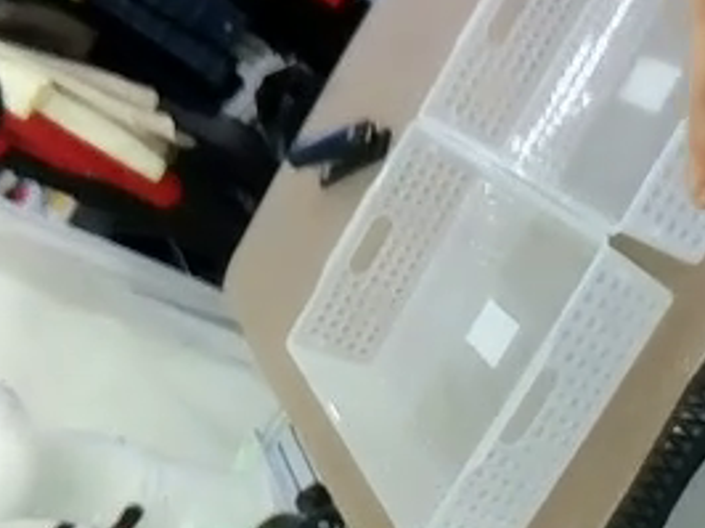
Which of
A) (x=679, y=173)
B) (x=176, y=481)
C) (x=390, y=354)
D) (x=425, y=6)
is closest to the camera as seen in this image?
(x=679, y=173)

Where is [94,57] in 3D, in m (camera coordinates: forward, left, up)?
(2.089, 0.584, 0.465)

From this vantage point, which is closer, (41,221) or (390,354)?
(390,354)

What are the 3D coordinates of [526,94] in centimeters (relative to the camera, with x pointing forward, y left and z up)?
(74.9, -13.6, 13.5)

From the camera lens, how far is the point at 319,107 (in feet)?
3.773

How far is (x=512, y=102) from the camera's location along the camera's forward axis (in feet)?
2.464

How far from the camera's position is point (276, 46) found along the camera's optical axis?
2196 millimetres

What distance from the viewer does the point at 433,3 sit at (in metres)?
0.995

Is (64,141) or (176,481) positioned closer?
(176,481)

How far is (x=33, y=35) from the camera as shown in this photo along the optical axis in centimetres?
195.9

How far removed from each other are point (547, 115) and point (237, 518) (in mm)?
637

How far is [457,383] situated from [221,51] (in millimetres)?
1559

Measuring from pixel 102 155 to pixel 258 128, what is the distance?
954mm

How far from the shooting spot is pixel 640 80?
647 mm

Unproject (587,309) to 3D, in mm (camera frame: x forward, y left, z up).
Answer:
(514, -127, -24)

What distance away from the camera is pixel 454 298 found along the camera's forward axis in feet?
2.415

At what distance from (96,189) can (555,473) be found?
6.343 ft

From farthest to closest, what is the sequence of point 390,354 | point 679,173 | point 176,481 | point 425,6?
point 176,481 → point 425,6 → point 390,354 → point 679,173

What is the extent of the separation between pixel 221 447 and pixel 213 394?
0.132 meters

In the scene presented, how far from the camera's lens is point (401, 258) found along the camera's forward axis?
0.779m

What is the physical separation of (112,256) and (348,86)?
4.617ft

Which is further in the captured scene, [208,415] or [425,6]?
[208,415]

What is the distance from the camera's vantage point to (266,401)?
2.331 m
